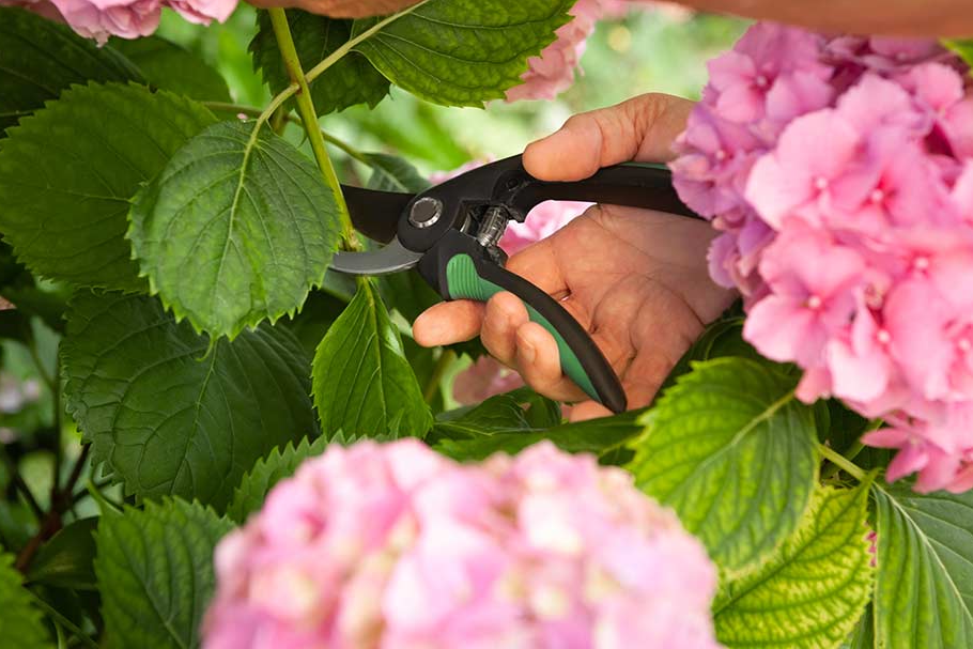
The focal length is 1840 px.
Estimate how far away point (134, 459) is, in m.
0.87
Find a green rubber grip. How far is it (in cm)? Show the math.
Pixel: (487, 289)
Edge pixels: (447, 262), (597, 396)
Apparent size = √((597 − 447)² + (396 − 262)²) = 201 px
Real size ≈ 9.8 cm
Distance from the camera = focal length × real size ÷ apparent size = 1840 × 9.8 ÷ 201 = 89.7 cm
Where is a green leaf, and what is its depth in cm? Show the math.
Pixel: (180, 396)
Edge pixels: (62, 359), (313, 434)
Apparent size = √((313 − 62)² + (434 − 359)²) = 262 px
Real size ≈ 12.8 cm
Distance from the camera = focal length × real size ÷ apparent size = 1840 × 12.8 ÷ 262 = 89.9 cm
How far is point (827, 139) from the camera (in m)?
0.72
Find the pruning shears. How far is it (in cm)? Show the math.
Pixel: (477, 256)
Edge pixels: (352, 217), (693, 217)
Apparent size = 693 − 352 = 341 px
Real size ≈ 16.8 cm
Distance from the camera = focal length × real size ÷ apparent size = 1840 × 16.8 ÷ 341 = 90.7 cm
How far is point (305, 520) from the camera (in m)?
0.62
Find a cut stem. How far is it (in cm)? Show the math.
Pixel: (312, 119)
Edge pixels: (276, 8), (353, 249)
Apparent size = √((353 − 276)² + (249 − 8)²) = 253 px
Real size ≈ 12.6 cm
Distance from the camera = focal length × real size ÷ apparent size = 1840 × 12.6 ÷ 253 = 91.6 cm
